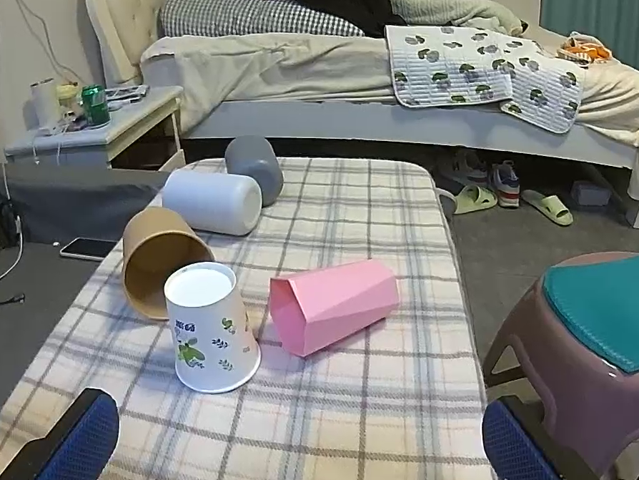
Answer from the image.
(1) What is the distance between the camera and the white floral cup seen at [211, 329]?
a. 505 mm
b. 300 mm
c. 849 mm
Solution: b
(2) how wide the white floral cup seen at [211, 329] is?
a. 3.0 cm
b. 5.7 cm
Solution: b
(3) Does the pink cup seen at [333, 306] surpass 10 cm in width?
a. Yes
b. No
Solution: b
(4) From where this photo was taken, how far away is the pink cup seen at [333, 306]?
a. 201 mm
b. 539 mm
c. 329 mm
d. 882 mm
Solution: c
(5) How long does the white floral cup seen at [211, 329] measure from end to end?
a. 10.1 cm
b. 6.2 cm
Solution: a
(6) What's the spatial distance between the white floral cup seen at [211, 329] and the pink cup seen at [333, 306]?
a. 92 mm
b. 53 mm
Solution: a
